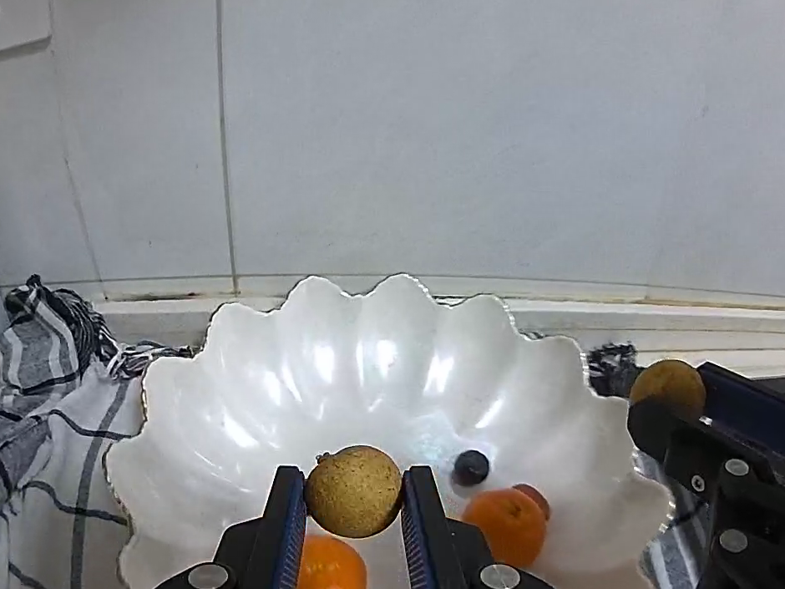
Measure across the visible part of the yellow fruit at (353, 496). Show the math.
Physical span: about 2.1 cm
Opposite edges: (353, 446), (353, 537)
Span in pixels = 537 - 446 = 91 px
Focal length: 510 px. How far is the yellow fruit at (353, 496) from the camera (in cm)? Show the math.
Depth = focal length * physical span / span in pixels = 510 * 2.1 / 91 = 11.8 cm
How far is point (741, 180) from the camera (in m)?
0.319
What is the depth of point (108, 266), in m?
0.343
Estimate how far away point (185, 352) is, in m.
0.356
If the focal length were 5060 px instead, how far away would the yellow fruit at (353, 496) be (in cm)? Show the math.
Depth = focal length * physical span / span in pixels = 5060 * 2.1 / 91 = 116.8 cm
